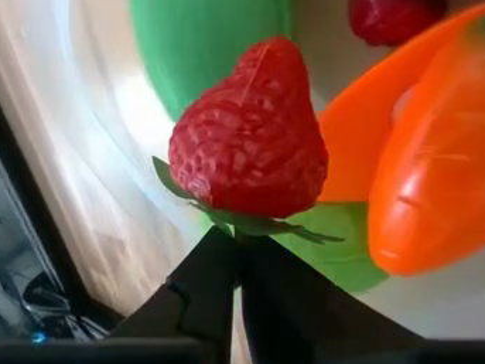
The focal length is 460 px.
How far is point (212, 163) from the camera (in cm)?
9.2
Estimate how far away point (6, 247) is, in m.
3.443
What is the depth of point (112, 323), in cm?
42.9
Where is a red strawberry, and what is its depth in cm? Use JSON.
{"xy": [248, 153], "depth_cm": 9.1}
